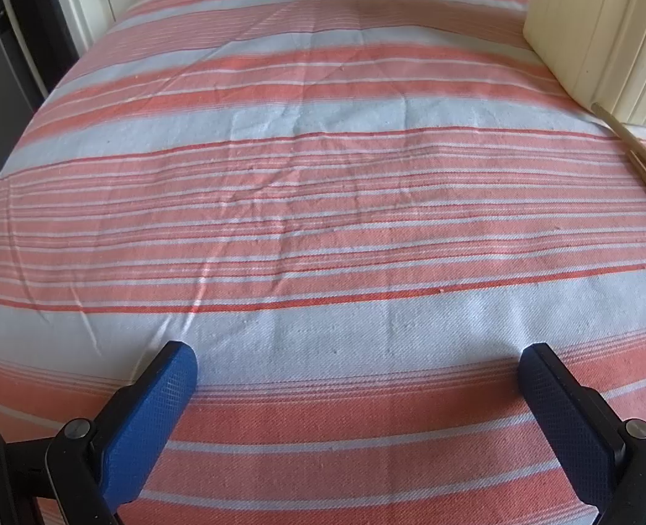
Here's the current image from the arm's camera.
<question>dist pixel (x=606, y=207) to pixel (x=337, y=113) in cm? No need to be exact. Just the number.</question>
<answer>13</answer>
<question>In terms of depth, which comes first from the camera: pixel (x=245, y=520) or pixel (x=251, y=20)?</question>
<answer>pixel (x=245, y=520)</answer>
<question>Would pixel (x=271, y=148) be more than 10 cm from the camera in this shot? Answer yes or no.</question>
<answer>yes</answer>
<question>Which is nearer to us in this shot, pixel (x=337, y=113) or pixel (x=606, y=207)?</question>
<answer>pixel (x=606, y=207)</answer>
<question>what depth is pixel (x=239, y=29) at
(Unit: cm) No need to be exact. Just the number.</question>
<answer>23</answer>
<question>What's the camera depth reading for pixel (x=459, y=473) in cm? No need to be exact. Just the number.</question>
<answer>9</answer>
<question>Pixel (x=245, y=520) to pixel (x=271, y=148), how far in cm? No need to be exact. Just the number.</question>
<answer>14</answer>
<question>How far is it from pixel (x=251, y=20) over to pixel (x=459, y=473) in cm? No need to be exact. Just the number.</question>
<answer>29</answer>
